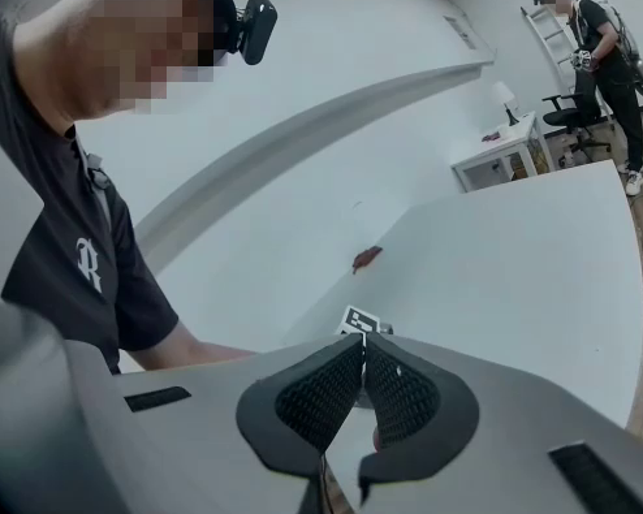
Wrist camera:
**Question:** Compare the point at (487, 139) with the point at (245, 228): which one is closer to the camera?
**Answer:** point at (245, 228)

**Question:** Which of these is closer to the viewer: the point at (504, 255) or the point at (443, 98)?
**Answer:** point at (504, 255)

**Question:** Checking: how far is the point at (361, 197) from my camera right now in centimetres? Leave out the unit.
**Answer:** 96.4

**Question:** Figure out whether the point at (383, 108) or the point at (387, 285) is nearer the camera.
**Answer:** point at (387, 285)

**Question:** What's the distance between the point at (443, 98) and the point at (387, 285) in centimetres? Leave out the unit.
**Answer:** 164.2

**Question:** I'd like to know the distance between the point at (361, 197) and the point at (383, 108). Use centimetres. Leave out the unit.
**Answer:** 60.4

